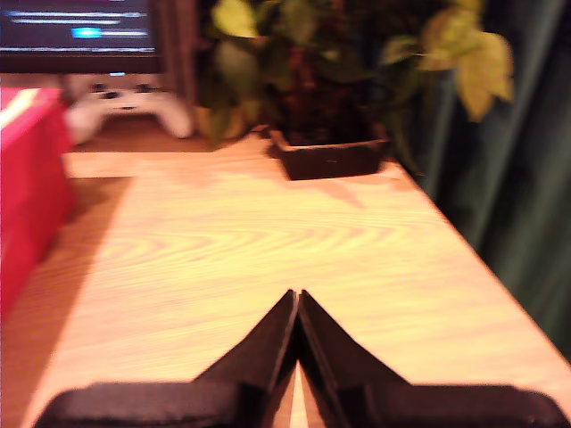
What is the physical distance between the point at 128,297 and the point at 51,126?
16.0 centimetres

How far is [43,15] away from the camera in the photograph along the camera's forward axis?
1.240 ft

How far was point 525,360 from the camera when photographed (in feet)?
0.883

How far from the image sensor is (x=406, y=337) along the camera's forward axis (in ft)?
0.925

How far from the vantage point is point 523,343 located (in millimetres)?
280

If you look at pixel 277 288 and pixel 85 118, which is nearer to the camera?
pixel 277 288

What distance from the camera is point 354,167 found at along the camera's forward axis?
1.526 ft

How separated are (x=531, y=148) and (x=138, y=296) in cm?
52.9

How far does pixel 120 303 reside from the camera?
30.1cm

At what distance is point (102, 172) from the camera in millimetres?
466

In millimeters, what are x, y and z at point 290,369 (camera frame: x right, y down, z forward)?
(0, 40, 104)

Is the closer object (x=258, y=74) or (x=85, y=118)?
(x=258, y=74)

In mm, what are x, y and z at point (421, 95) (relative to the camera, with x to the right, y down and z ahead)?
(137, -124, 425)

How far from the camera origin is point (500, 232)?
64.5 centimetres

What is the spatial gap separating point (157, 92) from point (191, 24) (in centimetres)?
10.0

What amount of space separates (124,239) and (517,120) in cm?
51.9

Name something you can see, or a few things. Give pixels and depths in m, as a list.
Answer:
- white game controller (135, 107): 0.538 m
- dark curtain (508, 197): 0.610 m

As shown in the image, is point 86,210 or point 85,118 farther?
point 85,118
